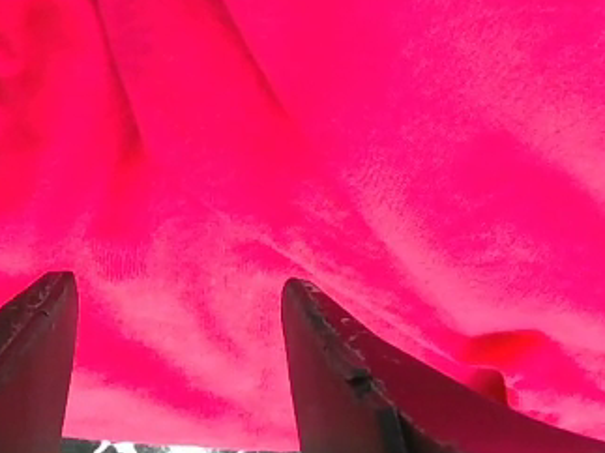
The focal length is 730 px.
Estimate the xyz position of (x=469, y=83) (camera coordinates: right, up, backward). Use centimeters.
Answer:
(3.8, 3.3, -17.5)

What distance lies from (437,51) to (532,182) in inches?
1.87

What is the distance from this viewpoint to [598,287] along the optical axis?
0.214 meters

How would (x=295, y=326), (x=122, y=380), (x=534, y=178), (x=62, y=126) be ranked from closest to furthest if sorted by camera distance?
(x=295, y=326) → (x=62, y=126) → (x=534, y=178) → (x=122, y=380)

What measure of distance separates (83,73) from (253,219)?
56 mm

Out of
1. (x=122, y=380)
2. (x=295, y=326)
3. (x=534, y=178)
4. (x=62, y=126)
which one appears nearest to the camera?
(x=295, y=326)

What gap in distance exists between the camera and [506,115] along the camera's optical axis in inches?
7.17

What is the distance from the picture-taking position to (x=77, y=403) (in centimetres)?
21.5

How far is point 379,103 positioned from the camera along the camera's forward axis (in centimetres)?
16.9

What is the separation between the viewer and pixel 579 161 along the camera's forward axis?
0.634ft

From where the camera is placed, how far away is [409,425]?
0.079m

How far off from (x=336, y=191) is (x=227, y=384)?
7.7 centimetres

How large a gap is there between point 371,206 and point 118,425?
0.360 feet

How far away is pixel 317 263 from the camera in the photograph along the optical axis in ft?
0.659

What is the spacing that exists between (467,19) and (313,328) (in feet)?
0.276

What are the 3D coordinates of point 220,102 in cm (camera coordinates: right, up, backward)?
(-1.9, 2.9, -16.7)

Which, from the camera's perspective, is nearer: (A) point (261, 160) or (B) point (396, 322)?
(A) point (261, 160)

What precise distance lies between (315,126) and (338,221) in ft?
0.103

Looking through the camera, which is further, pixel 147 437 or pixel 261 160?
pixel 147 437

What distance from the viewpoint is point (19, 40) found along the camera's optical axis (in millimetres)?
157

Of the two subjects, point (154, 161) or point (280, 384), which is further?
point (280, 384)

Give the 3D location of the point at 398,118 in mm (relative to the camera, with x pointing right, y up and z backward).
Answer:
(21, 25, -172)

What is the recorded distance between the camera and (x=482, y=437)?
75 mm
